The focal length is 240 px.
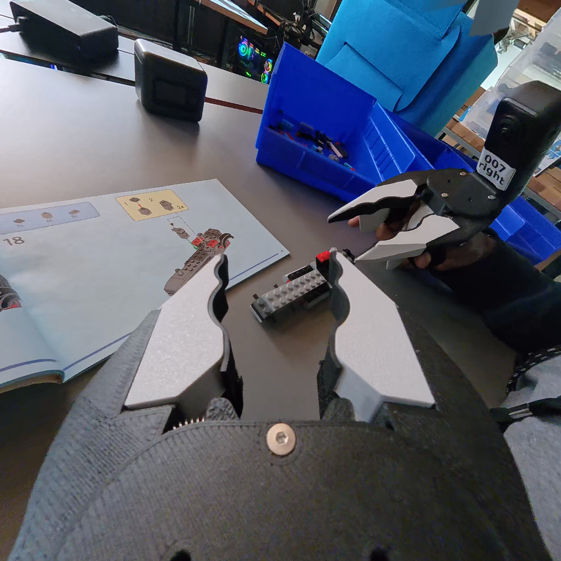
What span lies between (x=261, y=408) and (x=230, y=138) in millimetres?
362

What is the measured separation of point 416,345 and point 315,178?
0.308m

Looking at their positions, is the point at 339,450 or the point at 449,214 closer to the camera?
the point at 339,450

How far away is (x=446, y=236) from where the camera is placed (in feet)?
0.716

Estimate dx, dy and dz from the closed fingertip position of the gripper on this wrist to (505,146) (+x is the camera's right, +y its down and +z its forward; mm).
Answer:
(192, -99, 49)

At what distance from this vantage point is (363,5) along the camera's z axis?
0.486 m

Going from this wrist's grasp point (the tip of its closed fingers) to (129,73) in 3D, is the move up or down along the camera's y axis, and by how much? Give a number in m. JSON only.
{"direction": "up", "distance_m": 0.280}

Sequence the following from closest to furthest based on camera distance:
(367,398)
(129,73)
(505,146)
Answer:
(367,398) → (505,146) → (129,73)

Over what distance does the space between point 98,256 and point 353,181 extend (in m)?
0.310

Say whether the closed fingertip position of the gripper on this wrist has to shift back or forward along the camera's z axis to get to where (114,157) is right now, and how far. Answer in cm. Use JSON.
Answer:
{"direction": "forward", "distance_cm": 7.4}

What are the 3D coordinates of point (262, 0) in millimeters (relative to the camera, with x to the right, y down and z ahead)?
(-227, -3590, 3021)

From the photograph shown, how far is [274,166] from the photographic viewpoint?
0.336 meters

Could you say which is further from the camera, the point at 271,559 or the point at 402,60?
the point at 402,60

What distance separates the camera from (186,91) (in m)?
0.296

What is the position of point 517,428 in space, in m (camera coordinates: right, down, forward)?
(0.215, 0.134, 0.214)

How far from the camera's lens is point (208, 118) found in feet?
1.174

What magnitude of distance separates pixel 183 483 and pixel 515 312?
1.362ft

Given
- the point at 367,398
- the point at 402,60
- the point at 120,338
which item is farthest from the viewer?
the point at 402,60

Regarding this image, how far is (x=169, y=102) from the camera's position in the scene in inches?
11.69

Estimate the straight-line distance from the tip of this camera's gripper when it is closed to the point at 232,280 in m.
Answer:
0.065

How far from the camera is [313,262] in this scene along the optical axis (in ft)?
0.781

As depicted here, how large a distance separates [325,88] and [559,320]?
53.8cm

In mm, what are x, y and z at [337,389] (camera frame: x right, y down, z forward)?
(18, 34, 74)

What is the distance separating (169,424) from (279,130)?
0.493 meters

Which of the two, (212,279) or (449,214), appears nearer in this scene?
(212,279)

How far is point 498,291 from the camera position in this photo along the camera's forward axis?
0.308 m

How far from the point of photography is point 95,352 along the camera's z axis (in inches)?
5.18
